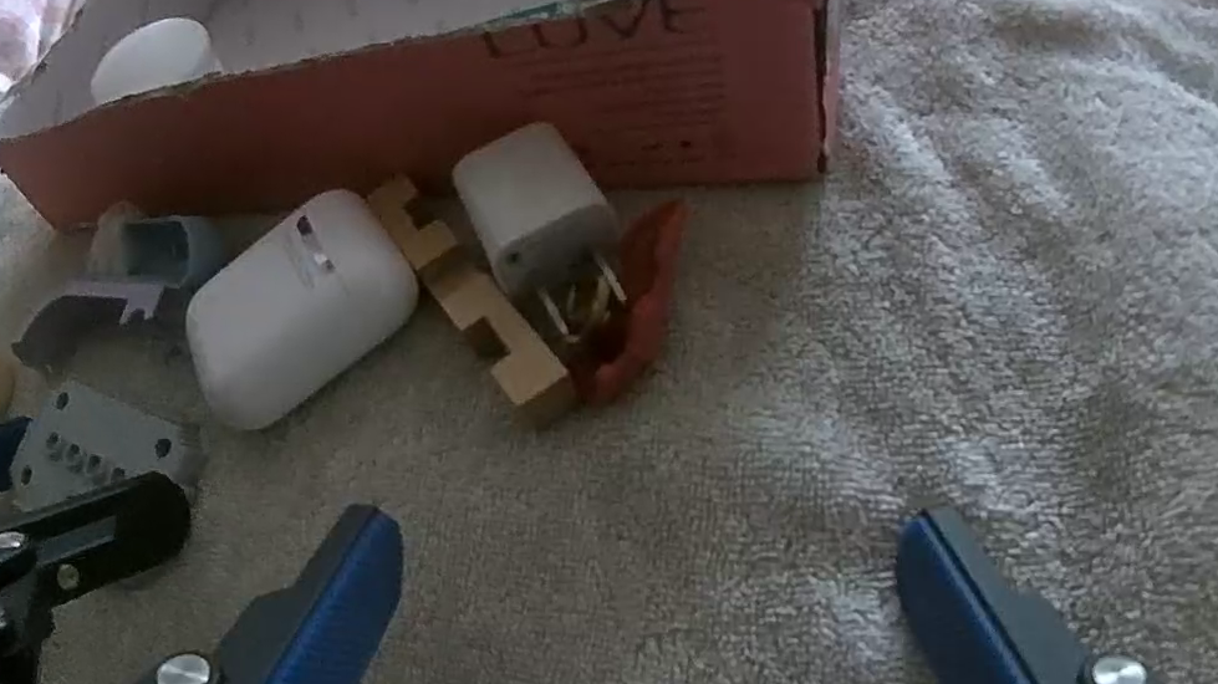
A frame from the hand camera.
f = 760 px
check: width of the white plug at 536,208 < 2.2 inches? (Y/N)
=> Y.
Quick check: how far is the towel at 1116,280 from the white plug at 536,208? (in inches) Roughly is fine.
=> Around 4 inches.
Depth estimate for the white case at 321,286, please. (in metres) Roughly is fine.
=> Around 0.15 metres.
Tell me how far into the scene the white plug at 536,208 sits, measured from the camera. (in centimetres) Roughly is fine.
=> Around 14 centimetres.
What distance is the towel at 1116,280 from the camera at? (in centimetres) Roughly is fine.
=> Around 13 centimetres.
